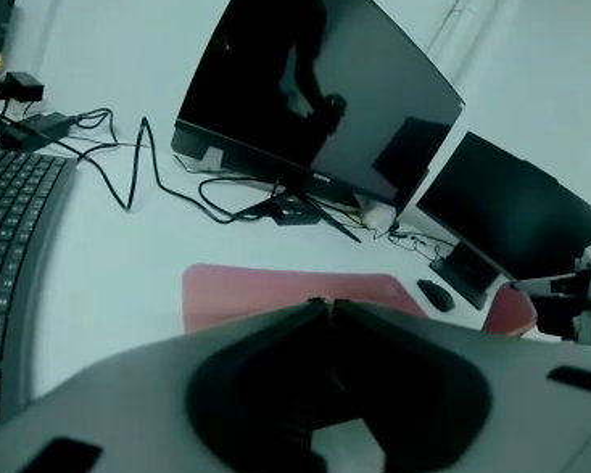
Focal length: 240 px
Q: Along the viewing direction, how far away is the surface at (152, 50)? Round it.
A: 40 centimetres.
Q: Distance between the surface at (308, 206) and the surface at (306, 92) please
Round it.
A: 27 centimetres.
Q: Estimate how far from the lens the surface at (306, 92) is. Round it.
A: 38 centimetres.
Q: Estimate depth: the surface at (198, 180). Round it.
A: 47 centimetres.
